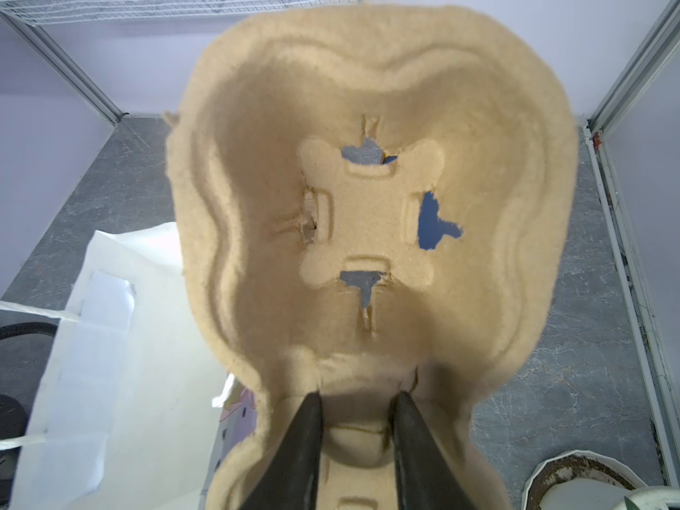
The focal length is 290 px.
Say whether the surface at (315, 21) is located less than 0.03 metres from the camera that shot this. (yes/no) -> No
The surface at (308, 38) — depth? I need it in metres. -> 0.061
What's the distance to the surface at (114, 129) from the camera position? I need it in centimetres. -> 77.9
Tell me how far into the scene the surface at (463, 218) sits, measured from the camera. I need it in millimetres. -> 88
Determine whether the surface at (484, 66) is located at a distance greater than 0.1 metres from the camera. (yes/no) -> No
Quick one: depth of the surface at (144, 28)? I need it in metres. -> 0.605
